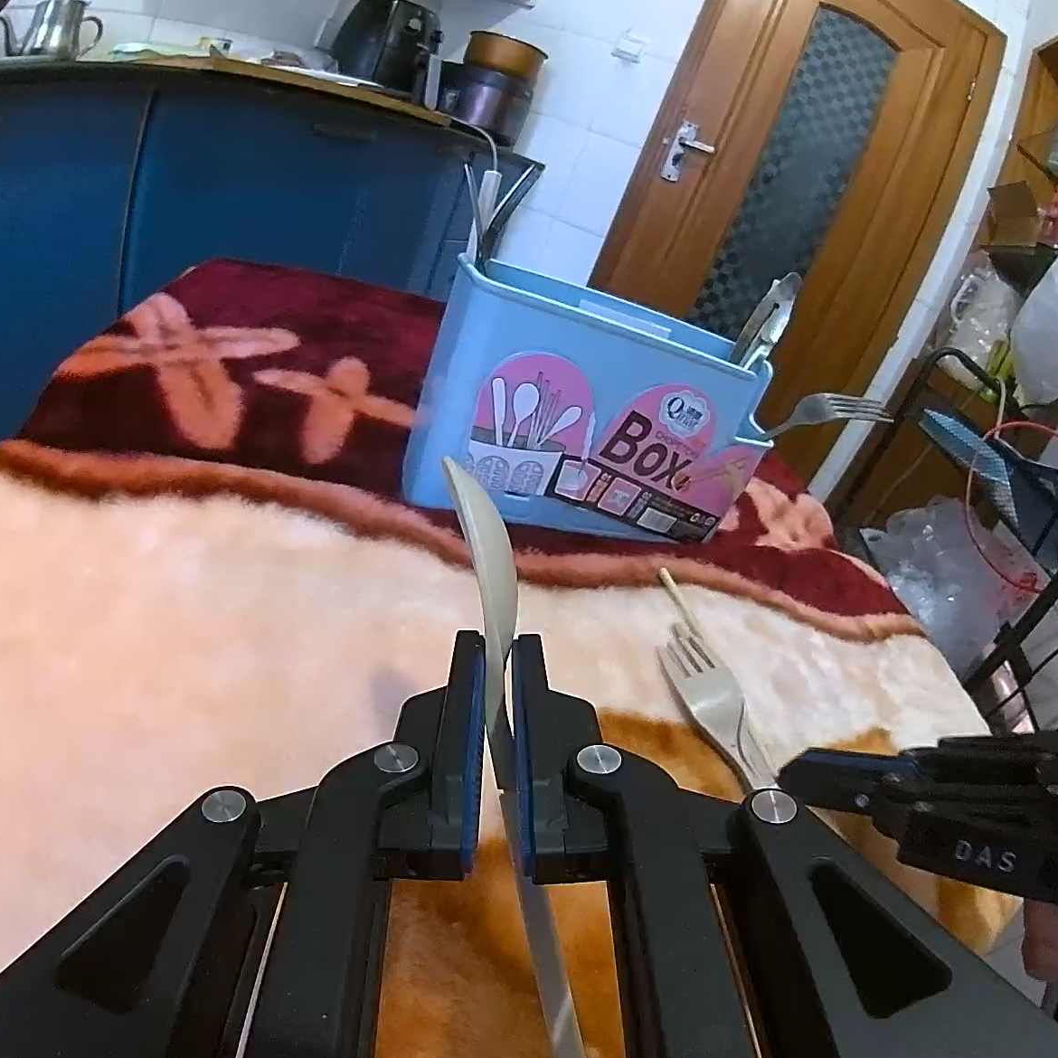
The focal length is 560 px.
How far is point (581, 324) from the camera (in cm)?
21.7
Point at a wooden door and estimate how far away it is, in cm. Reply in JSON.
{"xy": [796, 156], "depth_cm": 112.0}
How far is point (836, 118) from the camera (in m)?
1.02
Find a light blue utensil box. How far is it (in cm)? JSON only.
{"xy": [588, 392], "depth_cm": 23.6}
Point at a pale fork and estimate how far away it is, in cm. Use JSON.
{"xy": [705, 699], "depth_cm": 20.3}
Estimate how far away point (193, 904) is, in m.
0.05
